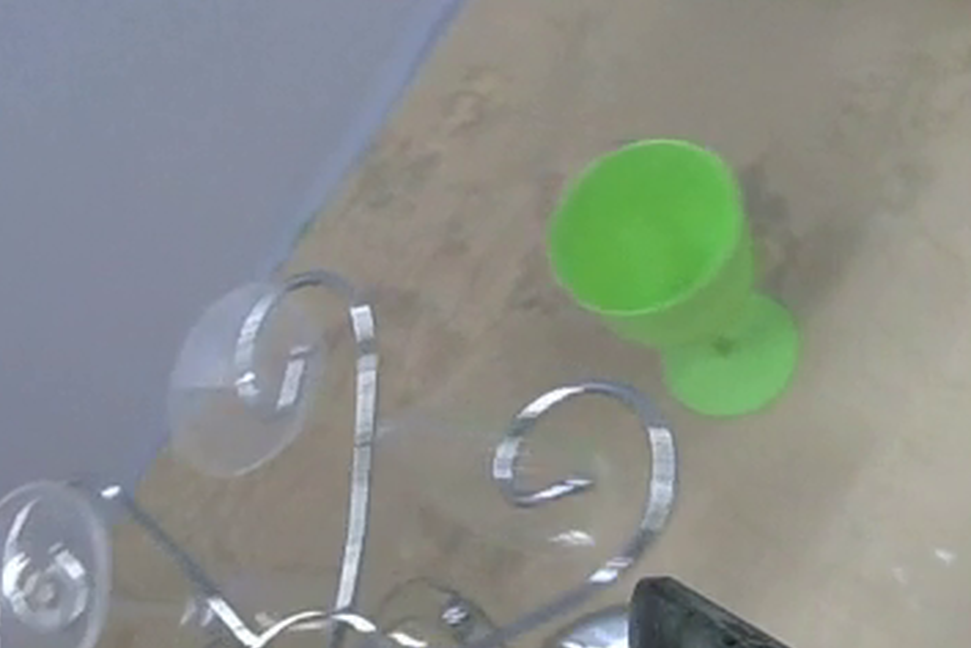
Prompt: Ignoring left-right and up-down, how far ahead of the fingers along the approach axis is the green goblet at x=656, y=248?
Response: approx. 0.330 m

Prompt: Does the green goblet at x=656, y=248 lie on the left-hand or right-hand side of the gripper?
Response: right

